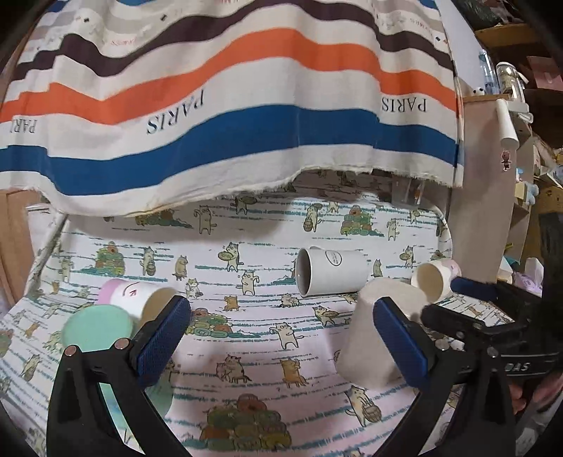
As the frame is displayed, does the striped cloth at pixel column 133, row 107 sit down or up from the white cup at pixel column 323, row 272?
up

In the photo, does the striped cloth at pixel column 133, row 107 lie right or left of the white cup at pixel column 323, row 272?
left

